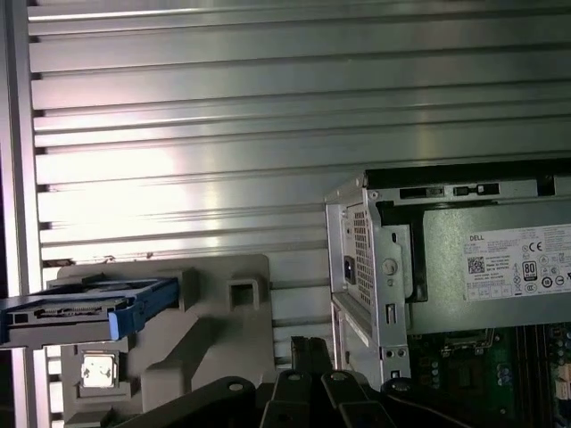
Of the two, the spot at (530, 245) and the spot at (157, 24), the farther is the spot at (157, 24).
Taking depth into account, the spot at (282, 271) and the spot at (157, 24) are 29.4 cm apart.
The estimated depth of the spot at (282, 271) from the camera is 37.0 cm.
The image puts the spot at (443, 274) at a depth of 21.6 cm.
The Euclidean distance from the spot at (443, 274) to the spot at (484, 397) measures 23.0 cm.
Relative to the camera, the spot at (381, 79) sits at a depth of 37.6 cm.
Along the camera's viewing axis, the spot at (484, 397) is 35.6 cm out.
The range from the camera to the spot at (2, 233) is 38.1 cm.
